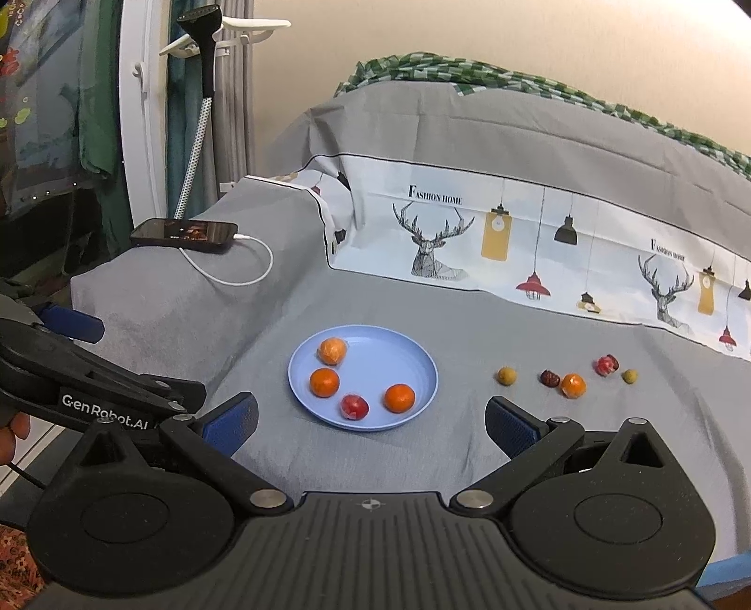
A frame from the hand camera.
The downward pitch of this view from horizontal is 32 degrees.
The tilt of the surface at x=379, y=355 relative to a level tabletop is 4 degrees.
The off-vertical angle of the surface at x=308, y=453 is 90 degrees.
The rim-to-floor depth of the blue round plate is 1.8 cm.
